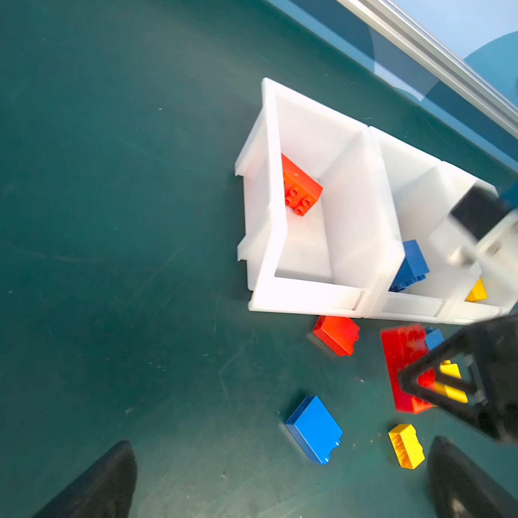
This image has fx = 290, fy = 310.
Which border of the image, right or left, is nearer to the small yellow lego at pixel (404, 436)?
right
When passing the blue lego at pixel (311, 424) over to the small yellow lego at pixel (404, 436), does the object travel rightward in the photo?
yes
